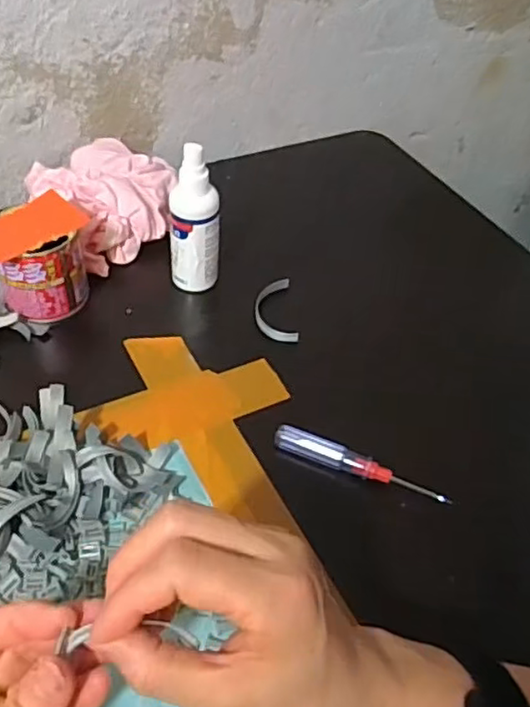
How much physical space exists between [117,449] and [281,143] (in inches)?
17.61

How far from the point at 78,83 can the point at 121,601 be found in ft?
1.55

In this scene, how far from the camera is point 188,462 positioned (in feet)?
1.42

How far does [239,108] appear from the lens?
0.66m

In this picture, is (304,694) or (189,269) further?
(189,269)

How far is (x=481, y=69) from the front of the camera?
79.9 centimetres

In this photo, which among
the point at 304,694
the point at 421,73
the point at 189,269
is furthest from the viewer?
the point at 421,73

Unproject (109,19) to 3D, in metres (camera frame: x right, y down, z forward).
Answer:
(-0.134, -0.289, 0.533)

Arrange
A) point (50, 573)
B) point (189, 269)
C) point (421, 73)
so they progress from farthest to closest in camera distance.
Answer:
point (421, 73) > point (189, 269) > point (50, 573)

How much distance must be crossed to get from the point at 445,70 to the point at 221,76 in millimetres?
316

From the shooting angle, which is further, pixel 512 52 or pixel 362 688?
pixel 512 52

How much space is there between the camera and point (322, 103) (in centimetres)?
71.3

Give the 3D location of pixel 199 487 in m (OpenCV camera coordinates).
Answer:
(-0.043, 0.086, 0.421)

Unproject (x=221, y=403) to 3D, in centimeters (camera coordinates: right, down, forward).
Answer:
(-3.2, 3.6, 46.7)

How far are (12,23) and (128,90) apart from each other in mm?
115

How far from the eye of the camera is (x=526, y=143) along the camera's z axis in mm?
973

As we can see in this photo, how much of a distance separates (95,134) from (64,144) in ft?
0.10

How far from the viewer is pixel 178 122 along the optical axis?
636 mm

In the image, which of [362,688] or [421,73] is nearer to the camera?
[362,688]

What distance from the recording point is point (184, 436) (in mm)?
446

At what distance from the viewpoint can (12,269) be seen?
1.525 feet

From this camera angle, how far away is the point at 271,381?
19.11 inches

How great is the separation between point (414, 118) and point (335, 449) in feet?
1.78
